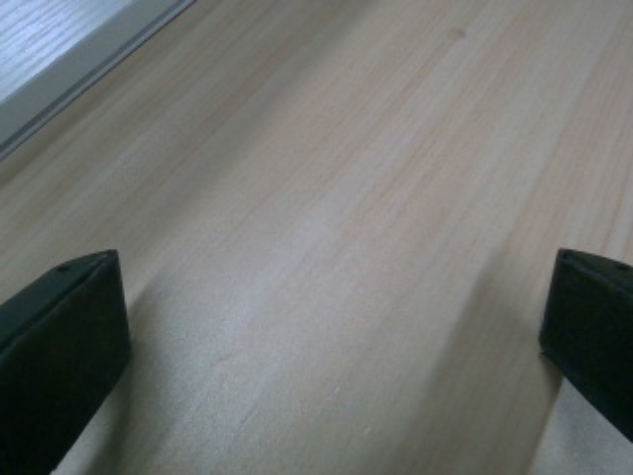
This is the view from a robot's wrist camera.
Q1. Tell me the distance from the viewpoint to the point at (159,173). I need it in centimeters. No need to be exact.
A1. It's roughly 13 centimeters from the lens.

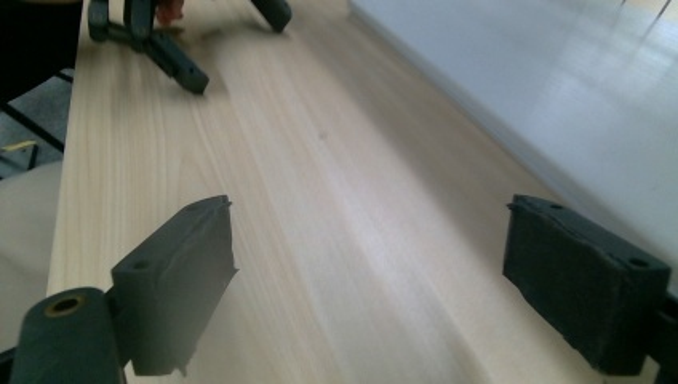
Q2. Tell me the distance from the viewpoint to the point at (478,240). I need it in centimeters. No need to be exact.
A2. It's roughly 16 centimeters from the lens.

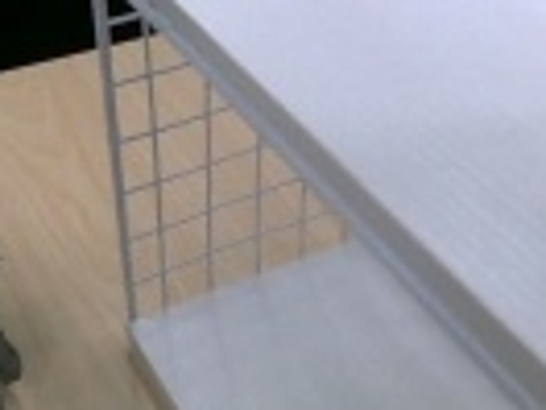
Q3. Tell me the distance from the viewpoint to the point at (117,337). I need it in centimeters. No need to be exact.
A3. It's roughly 43 centimeters from the lens.

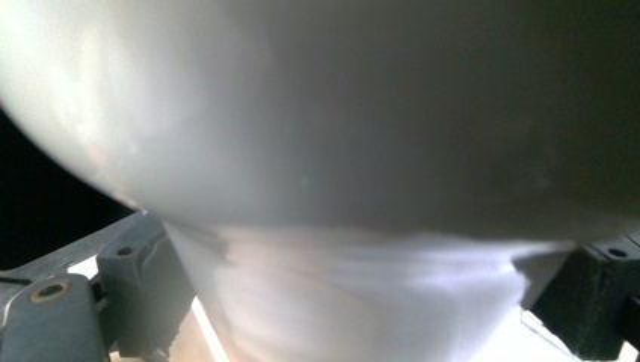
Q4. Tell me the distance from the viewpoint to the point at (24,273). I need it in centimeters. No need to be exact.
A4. It's roughly 135 centimeters from the lens.

